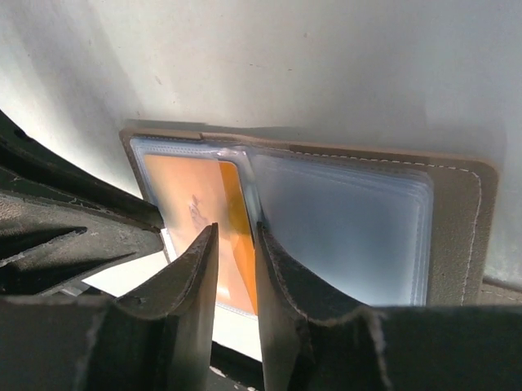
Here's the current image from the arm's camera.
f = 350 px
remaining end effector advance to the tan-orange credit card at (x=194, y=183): 0.022 m
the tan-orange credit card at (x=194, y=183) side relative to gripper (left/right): Left
